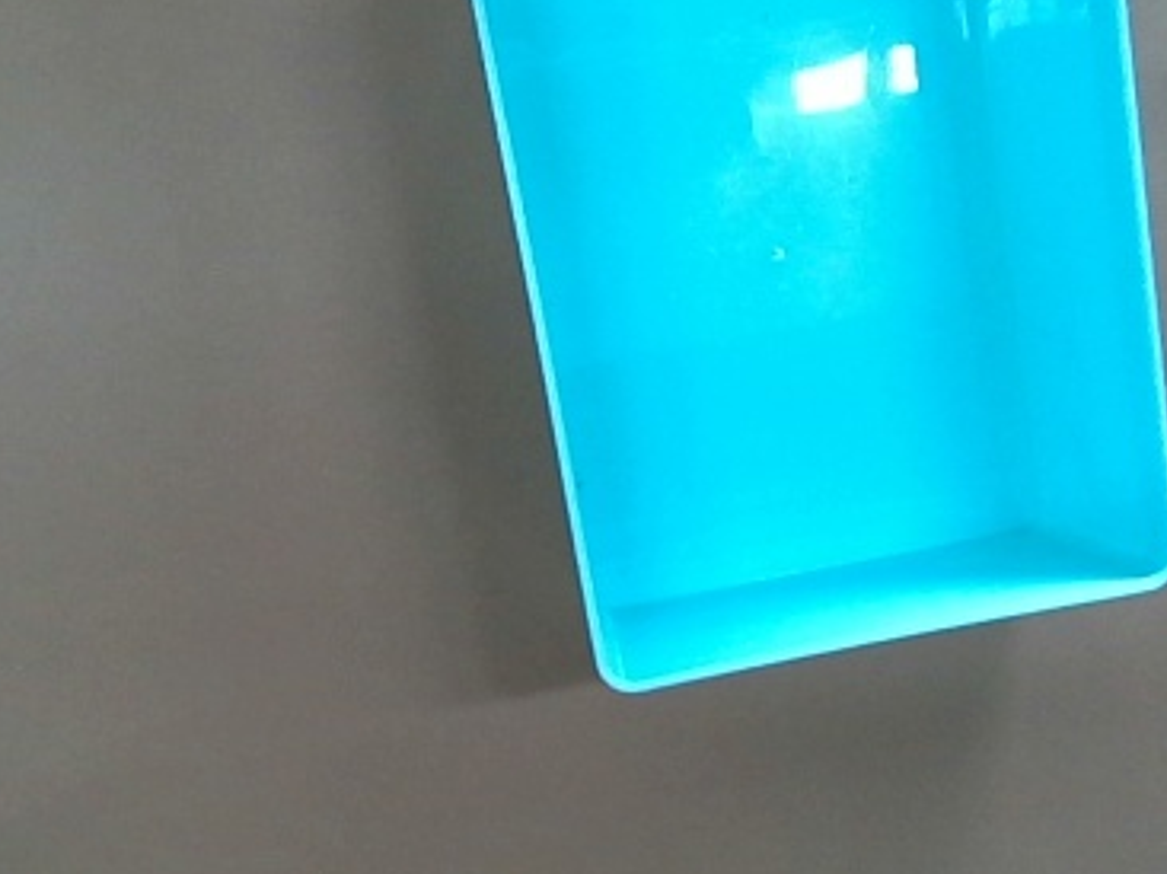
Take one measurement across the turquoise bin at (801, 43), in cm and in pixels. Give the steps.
Real size ~ 25.2 cm
Edge pixels: (528, 279), (1139, 164)
Size in pixels = sqrt((1139 - 528)**2 + (279 - 164)**2) = 622 px
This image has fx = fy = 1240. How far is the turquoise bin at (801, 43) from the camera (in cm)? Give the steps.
Distance = focal length * real size / size in pixels = 1240 * 25.2 / 622 = 50.2 cm
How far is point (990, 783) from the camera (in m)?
0.617
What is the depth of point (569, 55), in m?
0.555
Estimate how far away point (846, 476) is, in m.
0.588
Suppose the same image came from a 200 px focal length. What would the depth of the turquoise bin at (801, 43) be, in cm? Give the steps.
Distance = focal length * real size / size in pixels = 200 * 25.2 / 622 = 8.1 cm
